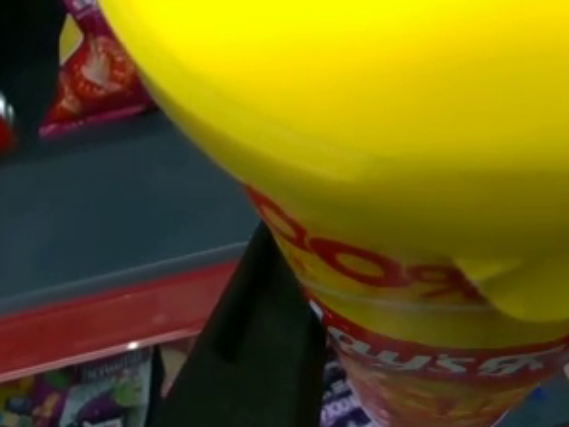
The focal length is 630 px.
> Checking: how far is the spot at (156,247) from the spot at (313,330) in mm? Tell me briefly.
319 mm
> depth from camera for the spot at (156,247)
Answer in mm. Tell me briefly.
About 399 mm.
> please estimate depth for the spot at (313,330)
Answer in mm. Tell me briefly.
It's about 90 mm away.
> What is the distance between the spot at (85,349) and the spot at (198,180), measured point to point in mm? Tell me briefly.
About 126 mm.
